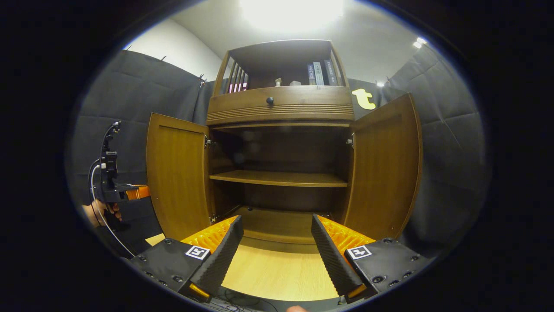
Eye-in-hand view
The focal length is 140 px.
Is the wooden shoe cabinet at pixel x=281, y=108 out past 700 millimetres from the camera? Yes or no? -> No.
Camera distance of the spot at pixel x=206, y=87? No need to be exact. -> It's roughly 118 centimetres from the lens.
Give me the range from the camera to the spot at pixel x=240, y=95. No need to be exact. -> The camera is 47 centimetres from the spot at pixel x=240, y=95.
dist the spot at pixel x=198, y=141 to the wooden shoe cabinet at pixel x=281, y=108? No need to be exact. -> Roughly 33 centimetres in a straight line.
